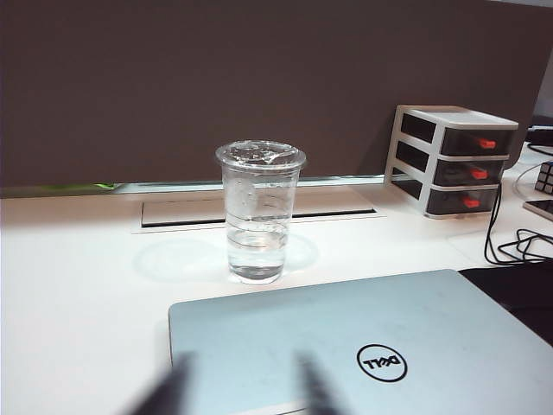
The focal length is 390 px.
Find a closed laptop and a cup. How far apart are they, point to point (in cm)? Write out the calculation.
Closed laptop: at (371, 347), depth ≈ 33.4 cm
Cup: at (260, 212), depth ≈ 40.1 cm
Gap in the image plane ≈ 15.0 cm
Depth gap = 40.1 − 33.4 = 6.7 cm
Straight-line distance = √(gap in the image plane² + depth gap²) = √(15.0² + 6.7²) = 16.4 cm
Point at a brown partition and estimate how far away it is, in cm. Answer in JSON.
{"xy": [217, 78], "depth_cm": 61.6}
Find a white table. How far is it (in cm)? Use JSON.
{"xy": [79, 286], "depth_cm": 41.7}
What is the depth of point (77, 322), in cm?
36.5
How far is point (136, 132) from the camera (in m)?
0.62
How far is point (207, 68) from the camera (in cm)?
60.5
